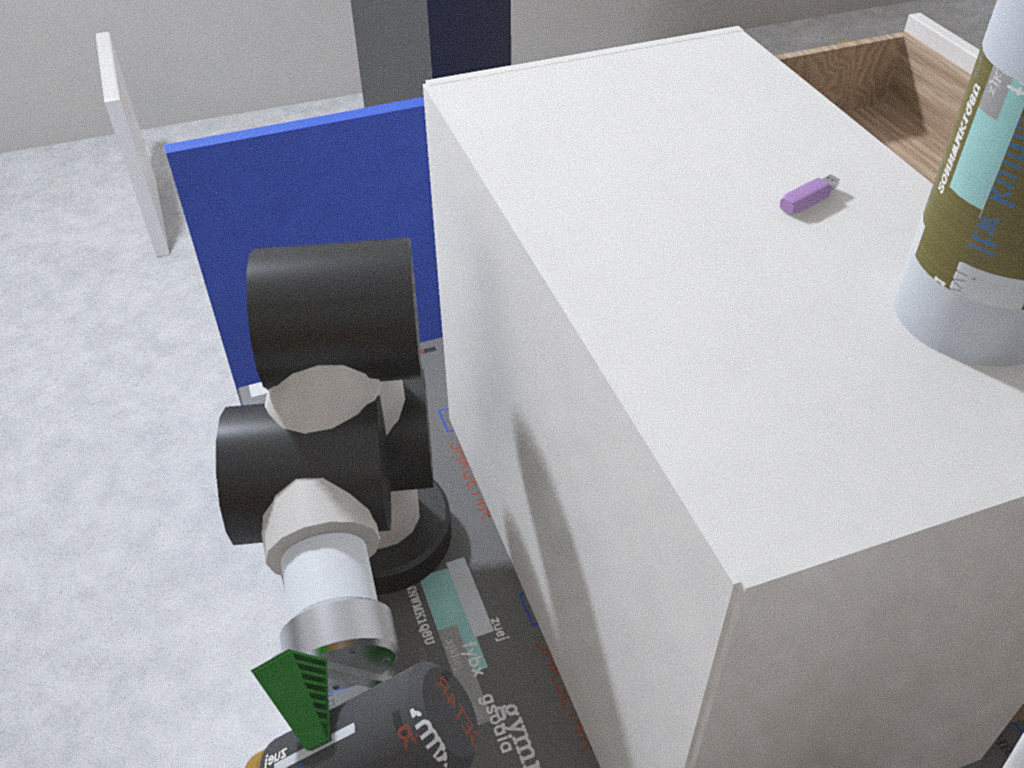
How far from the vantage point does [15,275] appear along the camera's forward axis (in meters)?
2.460

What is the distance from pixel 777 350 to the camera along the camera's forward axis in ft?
1.738

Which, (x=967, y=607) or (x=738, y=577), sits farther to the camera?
(x=967, y=607)

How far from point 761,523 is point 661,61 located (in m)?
0.471

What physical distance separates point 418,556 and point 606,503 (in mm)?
332

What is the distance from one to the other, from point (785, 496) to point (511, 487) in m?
0.382

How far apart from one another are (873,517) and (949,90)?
0.543 meters

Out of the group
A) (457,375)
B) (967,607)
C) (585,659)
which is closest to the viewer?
(967,607)

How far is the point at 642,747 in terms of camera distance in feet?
2.050

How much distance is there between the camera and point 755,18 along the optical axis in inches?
135.76

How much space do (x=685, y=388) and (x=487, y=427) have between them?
358mm

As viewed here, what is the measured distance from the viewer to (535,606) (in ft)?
2.754

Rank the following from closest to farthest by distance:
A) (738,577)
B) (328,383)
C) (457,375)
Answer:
(738,577) → (328,383) → (457,375)

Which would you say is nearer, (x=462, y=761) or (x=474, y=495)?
(x=462, y=761)

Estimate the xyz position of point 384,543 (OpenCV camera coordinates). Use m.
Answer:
(-0.115, 0.144, 0.861)

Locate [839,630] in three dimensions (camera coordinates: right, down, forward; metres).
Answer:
(0.167, 0.126, 0.486)

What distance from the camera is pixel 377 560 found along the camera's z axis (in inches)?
33.65

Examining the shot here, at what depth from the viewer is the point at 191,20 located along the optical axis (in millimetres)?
2817

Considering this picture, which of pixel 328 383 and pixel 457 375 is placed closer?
pixel 328 383

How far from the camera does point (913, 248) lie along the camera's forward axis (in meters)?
0.529

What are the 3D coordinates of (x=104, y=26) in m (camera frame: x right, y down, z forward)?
(-1.175, -1.031, 2.750)

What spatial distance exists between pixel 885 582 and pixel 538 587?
1.265 feet

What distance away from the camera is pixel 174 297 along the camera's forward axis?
2390 millimetres
